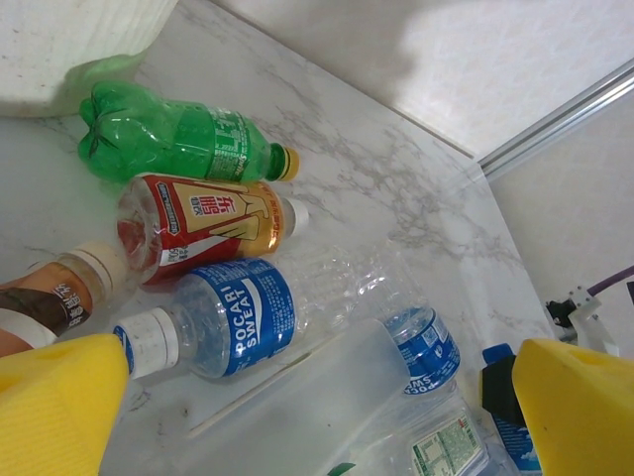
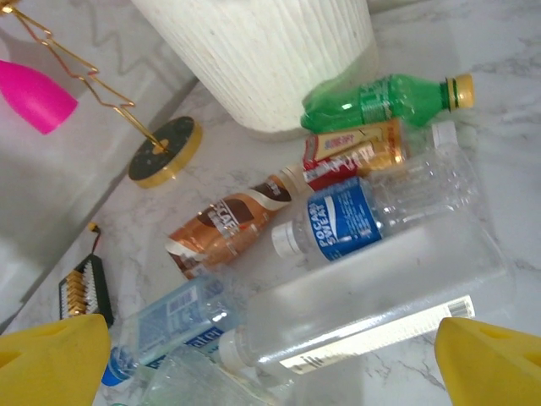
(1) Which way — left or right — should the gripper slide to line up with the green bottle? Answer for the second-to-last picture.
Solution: left
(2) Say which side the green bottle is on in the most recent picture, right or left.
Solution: right
